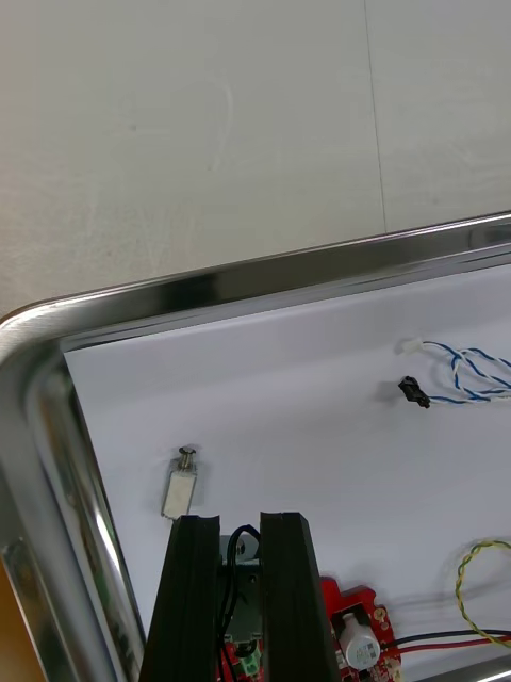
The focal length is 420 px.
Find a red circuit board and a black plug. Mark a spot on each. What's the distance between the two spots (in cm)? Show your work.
Red circuit board: pixel (389, 666), depth ≈ 19.6 cm
Black plug: pixel (412, 391), depth ≈ 17.8 cm
Offset in the image plane ≈ 13.3 cm
Depth offset = 19.6 - 17.8 = 1.8 cm
Straight-line distance = √(offset in the image plane² + depth offset²) = √(13.3² + 1.8²) = 13.4 cm
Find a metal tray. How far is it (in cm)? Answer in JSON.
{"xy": [59, 544], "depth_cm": 15.5}
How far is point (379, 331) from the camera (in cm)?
17.5
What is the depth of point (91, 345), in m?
0.16
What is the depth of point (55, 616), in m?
0.15
